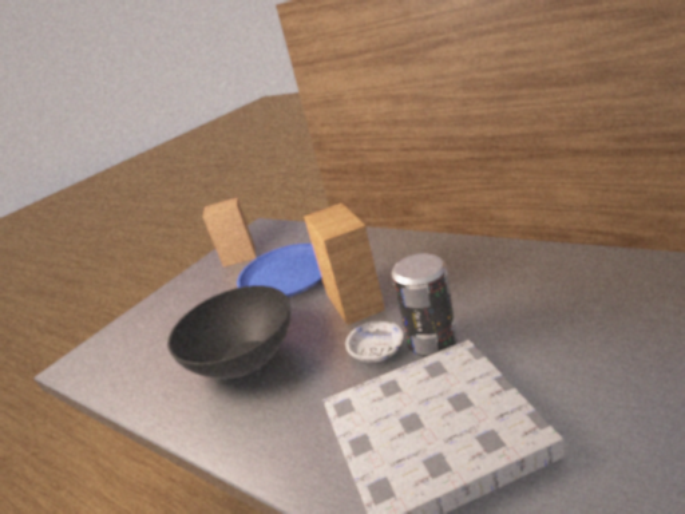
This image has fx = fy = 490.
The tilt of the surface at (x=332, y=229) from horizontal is 1 deg.
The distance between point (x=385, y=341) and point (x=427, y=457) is 216 mm.
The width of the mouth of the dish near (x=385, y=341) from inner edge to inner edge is 72 mm.
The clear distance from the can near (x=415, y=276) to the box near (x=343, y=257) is 76 mm.
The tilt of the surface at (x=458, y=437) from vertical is 90 deg.
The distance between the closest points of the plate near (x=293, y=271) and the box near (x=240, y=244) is 38 mm.
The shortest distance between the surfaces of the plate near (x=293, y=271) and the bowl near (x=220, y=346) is 54 mm.
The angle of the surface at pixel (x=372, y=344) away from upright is 90 deg.
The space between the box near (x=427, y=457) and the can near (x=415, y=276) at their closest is 15 mm.
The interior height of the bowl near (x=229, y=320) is 67 mm.
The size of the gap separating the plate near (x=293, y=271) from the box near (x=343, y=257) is 26 mm.
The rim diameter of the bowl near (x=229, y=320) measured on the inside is 169 mm.
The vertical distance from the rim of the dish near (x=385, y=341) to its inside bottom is 14 mm.
